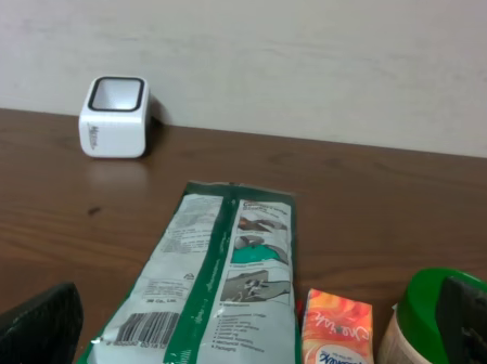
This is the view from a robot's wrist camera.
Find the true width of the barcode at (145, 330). The barcode at (145, 330): about 36 millimeters.
